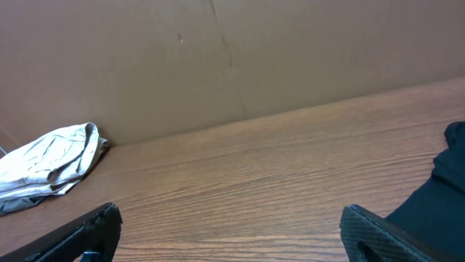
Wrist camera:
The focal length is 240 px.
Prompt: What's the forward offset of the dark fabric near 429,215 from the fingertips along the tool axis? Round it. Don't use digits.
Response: Thirteen centimetres.

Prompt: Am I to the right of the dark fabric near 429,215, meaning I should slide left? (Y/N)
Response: N.

